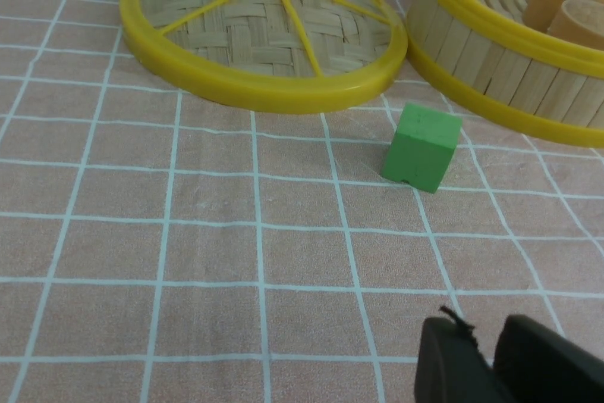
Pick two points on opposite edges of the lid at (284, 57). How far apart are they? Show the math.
Actual size: about 19.0 cm
Endpoints: (135, 57), (404, 57)
Size in pixels = 404 - 135 = 269 px
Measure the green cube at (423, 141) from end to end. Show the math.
Actual size: about 4.6 cm
Endpoints: (408, 184), (436, 110)
Size in pixels = sqrt((436 - 408)^2 + (184 - 110)^2) = 79 px
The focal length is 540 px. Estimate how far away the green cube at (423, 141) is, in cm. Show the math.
Distance from the camera = focal length * actual size / size in pixels = 540 * 4.6 / 79 = 31.4 cm
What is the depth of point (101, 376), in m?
0.207
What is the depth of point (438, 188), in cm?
31.8
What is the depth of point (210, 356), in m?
0.220
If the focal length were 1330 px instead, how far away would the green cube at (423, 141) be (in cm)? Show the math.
Distance from the camera = focal length * actual size / size in pixels = 1330 * 4.6 / 79 = 77.4 cm
